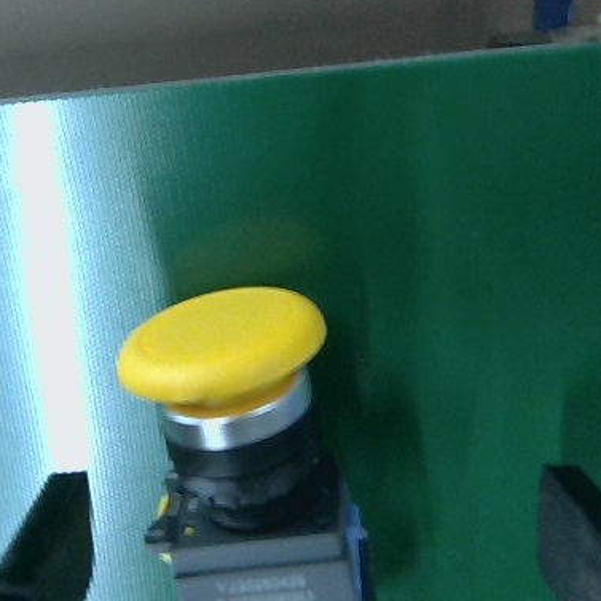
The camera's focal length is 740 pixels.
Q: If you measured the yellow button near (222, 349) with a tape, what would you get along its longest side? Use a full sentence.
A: Tip to tip, the yellow button near (222, 349) measures about 3.9 centimetres.
